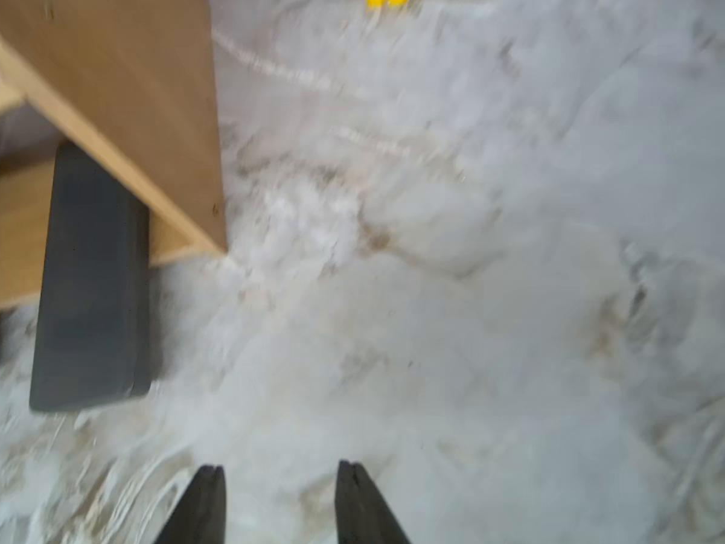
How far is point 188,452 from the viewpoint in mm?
239

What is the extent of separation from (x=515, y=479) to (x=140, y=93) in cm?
26.8

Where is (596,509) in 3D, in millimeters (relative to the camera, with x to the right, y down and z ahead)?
(102, 100, 214)

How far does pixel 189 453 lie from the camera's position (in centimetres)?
24.0

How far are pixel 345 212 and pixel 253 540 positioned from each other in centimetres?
19.0

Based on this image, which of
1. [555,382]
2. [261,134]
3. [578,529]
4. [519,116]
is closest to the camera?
[578,529]

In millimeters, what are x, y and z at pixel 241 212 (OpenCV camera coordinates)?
(-92, -41, 290)

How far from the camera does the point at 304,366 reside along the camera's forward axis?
0.249 m

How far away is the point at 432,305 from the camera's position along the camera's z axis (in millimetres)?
252

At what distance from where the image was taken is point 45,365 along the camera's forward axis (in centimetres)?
22.1

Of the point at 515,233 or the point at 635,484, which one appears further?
the point at 515,233

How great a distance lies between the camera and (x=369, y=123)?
30.0cm

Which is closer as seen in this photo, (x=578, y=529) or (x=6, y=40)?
(x=6, y=40)

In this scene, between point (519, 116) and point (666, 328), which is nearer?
point (666, 328)

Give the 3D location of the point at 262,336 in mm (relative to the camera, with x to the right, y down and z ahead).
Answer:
(-67, 39, 259)

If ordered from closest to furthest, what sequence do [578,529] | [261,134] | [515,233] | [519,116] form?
[578,529] < [515,233] < [519,116] < [261,134]

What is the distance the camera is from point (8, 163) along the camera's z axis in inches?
12.61

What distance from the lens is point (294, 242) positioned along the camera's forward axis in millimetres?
277

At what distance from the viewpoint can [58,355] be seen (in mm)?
223

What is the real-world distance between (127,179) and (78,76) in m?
0.049

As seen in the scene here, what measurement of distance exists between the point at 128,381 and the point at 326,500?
0.418 feet

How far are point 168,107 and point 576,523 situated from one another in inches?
11.73

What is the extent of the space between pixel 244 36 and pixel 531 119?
0.814 feet
